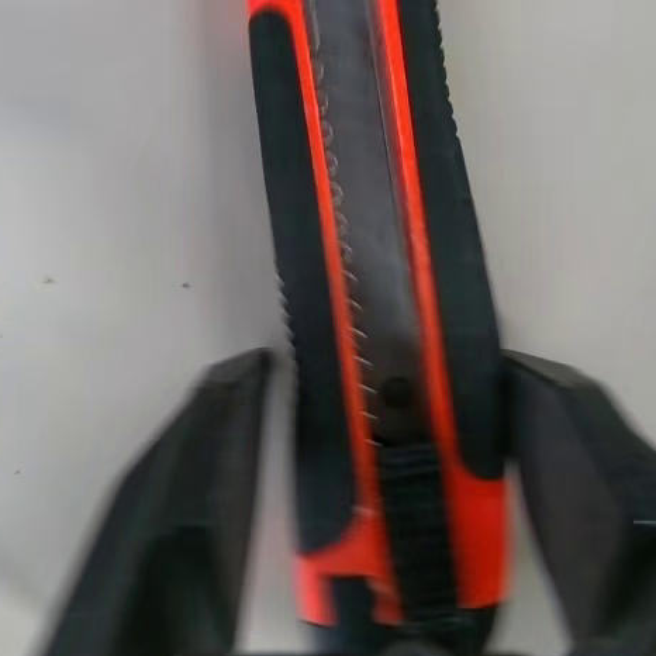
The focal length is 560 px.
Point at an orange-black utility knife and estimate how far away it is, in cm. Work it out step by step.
Location: (401, 500)
Opposite edges: (292, 332), (493, 315)
Size in pixels = √((493 - 292)² + (332 - 315)²) = 202 px
Actual size ≈ 3.2 cm
Depth = focal length × actual size / size in pixels = 560 × 3.2 / 202 = 8.9 cm
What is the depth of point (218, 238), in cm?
9.6
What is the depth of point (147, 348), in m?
0.098
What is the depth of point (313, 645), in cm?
9.3
